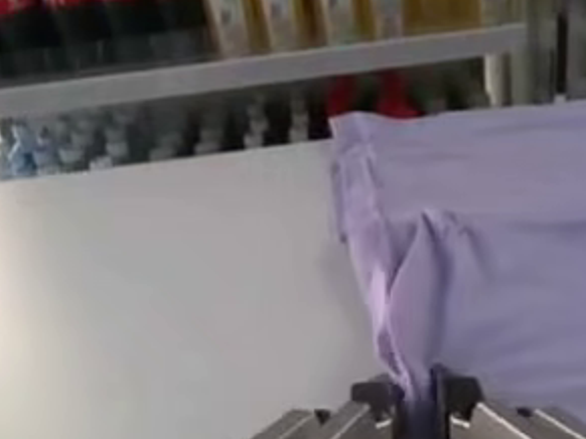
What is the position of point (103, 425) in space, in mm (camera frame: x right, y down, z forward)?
(-67, 74, 245)

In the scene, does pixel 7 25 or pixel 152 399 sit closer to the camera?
pixel 152 399

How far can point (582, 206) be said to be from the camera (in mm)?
311

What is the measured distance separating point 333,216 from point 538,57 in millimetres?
665

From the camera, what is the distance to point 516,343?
25.2cm

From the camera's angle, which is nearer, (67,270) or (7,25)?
(67,270)

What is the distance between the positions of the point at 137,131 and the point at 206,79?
0.867ft

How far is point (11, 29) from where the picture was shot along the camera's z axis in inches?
36.82

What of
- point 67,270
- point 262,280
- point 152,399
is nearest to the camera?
point 152,399

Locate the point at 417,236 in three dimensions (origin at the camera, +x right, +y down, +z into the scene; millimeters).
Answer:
(55, 8, 286)

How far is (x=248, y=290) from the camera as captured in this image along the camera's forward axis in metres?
0.302

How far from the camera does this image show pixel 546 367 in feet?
0.794

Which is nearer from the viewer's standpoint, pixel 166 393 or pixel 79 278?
pixel 166 393

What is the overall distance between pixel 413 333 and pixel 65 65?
2.723ft

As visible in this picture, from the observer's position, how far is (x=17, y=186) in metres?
0.441

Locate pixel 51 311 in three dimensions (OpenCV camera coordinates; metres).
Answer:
(-0.108, 0.042, 0.314)

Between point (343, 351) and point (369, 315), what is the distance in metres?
0.021

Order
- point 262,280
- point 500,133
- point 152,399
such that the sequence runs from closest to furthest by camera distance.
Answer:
point 152,399 → point 262,280 → point 500,133

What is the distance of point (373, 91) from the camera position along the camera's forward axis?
1.103 meters

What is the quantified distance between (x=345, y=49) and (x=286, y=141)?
8.07 inches

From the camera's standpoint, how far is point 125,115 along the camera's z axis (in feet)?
3.883

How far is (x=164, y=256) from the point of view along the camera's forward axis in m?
0.340

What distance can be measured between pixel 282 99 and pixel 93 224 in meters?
0.847
